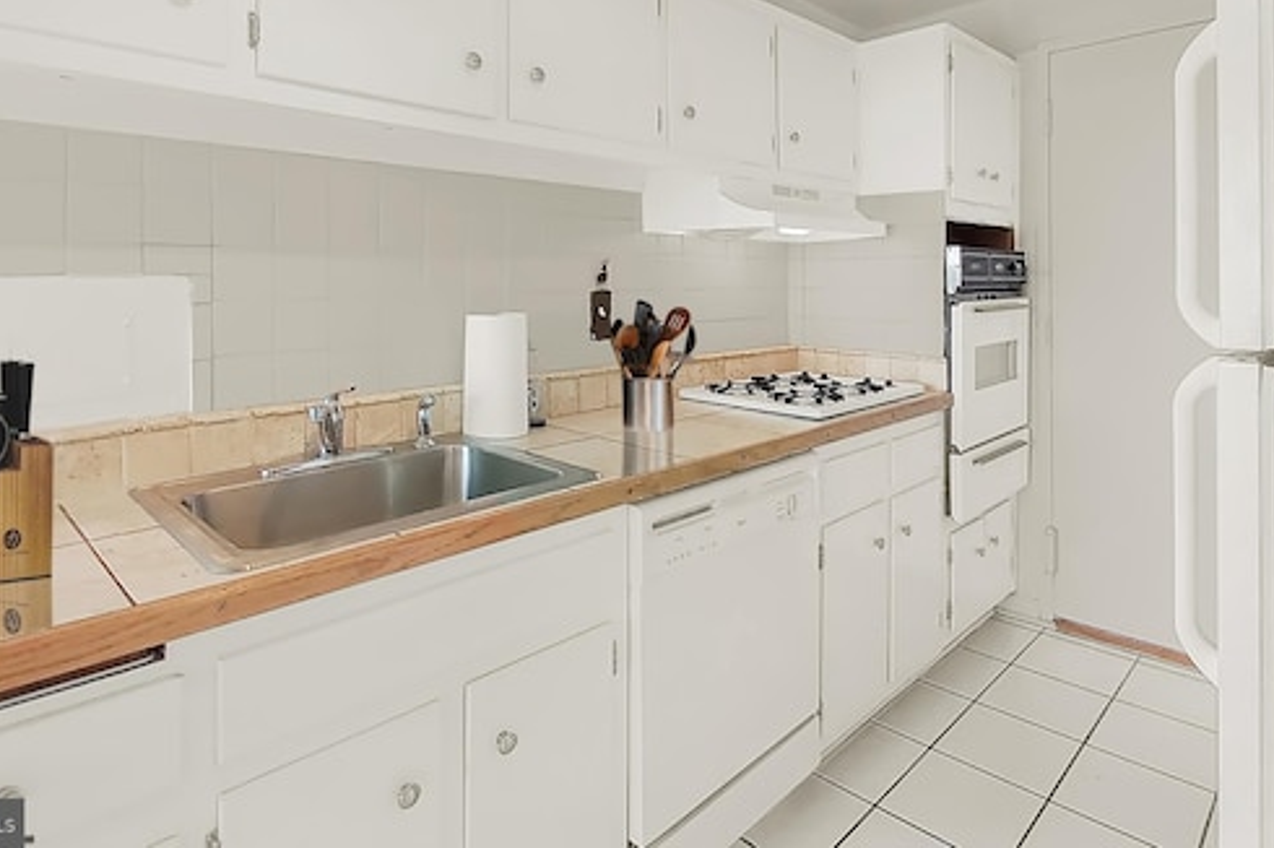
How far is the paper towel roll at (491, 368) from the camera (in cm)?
184.2
